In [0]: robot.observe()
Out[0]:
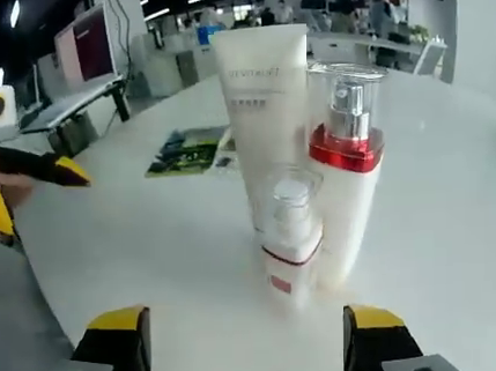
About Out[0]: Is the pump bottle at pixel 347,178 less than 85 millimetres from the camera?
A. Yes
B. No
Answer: B
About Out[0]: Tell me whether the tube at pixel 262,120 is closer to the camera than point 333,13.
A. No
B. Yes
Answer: B
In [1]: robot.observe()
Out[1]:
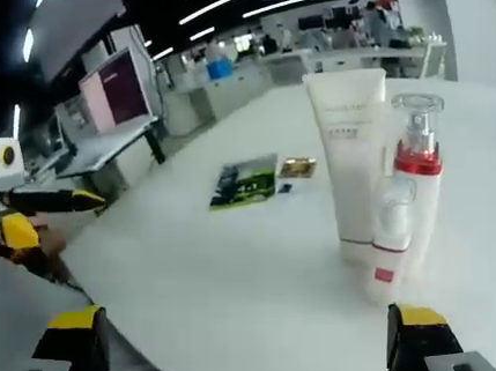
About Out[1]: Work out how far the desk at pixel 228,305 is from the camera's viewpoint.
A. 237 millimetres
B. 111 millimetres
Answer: A
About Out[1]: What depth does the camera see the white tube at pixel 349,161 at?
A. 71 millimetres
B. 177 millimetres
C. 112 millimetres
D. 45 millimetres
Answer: B
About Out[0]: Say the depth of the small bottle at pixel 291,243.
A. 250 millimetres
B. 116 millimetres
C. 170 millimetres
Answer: B
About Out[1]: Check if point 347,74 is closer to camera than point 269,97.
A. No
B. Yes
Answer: B
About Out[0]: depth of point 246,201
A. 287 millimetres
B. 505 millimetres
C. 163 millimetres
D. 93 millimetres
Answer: A
